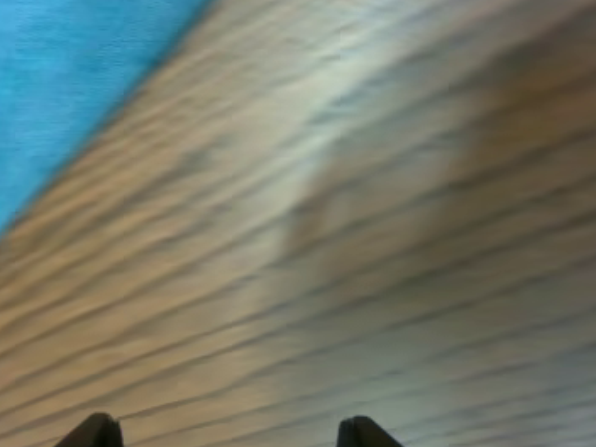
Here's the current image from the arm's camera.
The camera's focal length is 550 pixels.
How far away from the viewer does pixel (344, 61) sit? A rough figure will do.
14 cm
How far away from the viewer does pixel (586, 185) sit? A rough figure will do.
13 cm
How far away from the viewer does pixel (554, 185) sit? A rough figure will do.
14 cm
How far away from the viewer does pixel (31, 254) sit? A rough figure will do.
18 cm
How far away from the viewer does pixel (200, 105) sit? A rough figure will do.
15 cm
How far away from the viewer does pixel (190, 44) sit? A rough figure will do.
15 cm
